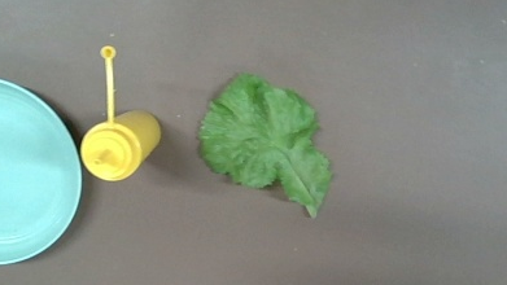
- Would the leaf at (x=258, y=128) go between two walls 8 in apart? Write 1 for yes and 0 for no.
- 1
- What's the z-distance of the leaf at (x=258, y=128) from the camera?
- 51.2 cm
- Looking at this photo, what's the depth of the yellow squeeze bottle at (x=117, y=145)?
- 38.4 cm
